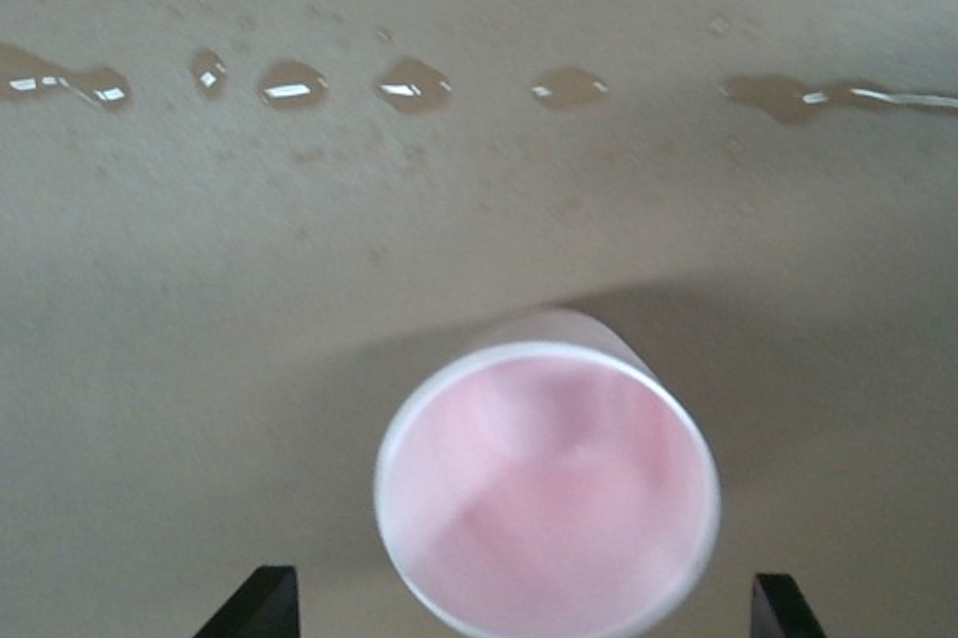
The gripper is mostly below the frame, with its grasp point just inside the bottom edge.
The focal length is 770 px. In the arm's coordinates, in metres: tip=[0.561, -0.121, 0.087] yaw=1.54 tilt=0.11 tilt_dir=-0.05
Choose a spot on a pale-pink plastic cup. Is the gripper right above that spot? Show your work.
Pale-pink plastic cup: at (549, 483)
Going straight down, the gripper lands at: (544, 452)
Error right in the image ≈ 0.002 m
Error up in the image ≈ -0.009 m
Image right, in the arm's axes = (cos(yaw), sin(yaw)) = (cos(1.54), sin(1.54)) = (0.031, 1.000)
Image up, in the arm's axes = (-sin(yaw), cos(yaw)) = (-1.000, 0.031)
Move = error right · image right + error up · image up = 0.002 · (0.031, 1.000) + (-0.009) · (-1.000, 0.031) = (0.009, 0.002) m
Target = tip + move = (0.561, -0.121) + (0.009, 0.002) = (0.570, -0.119) m
Distance to move = √(0.009² + 0.002²) = 0.009 m
Lined up (within 0.02 m)? 0.009 < 0.02, so yes
